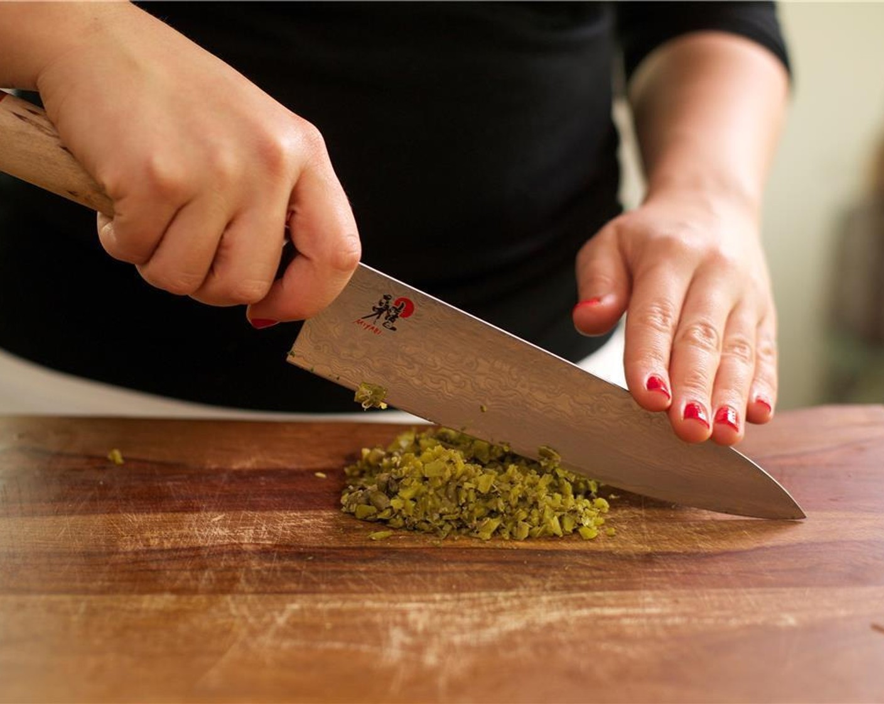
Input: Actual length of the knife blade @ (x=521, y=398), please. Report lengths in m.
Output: 0.195 m
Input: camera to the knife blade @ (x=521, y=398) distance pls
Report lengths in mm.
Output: 524 mm
